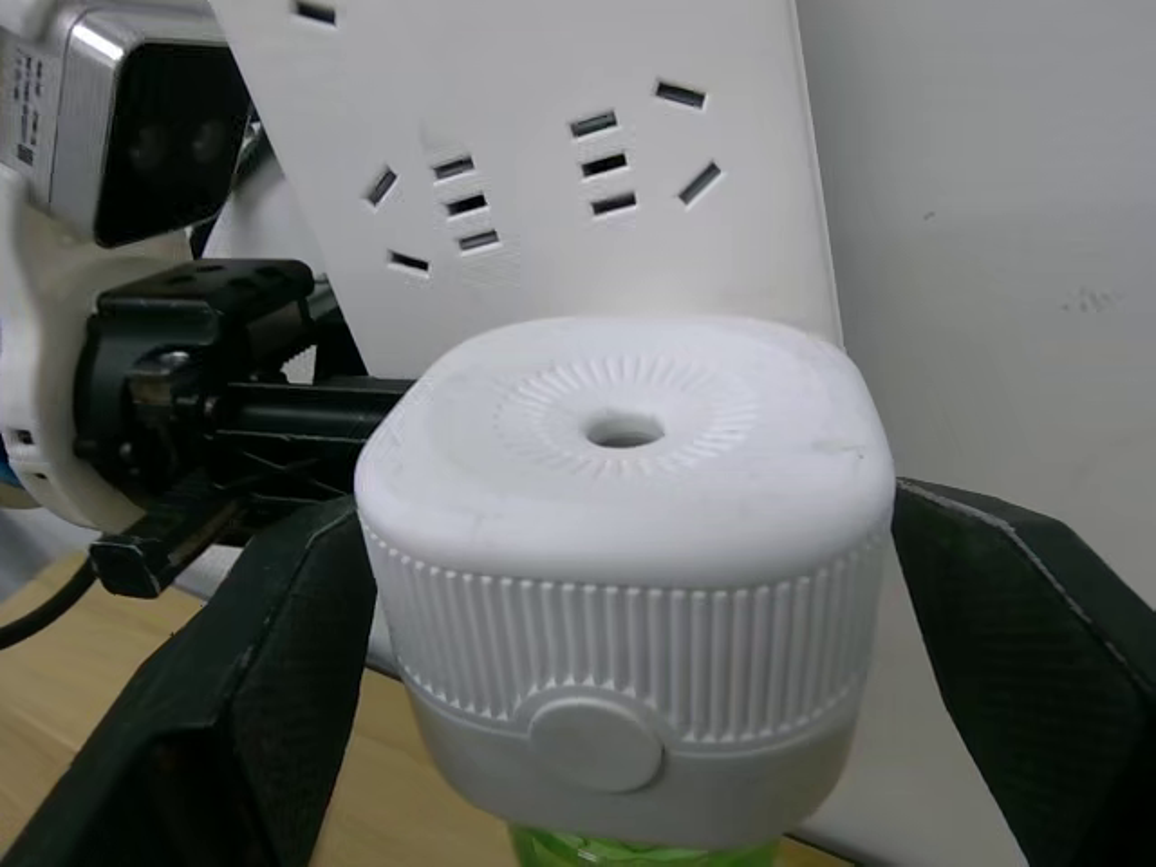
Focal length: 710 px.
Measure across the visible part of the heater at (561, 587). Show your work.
Physical size ~ 5.4 cm
Opposite edges: (378, 587), (880, 587)
Size in the image = 880 - 378 = 502 px
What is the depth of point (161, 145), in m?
0.126
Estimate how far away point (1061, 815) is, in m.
0.065
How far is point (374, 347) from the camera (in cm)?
13.4
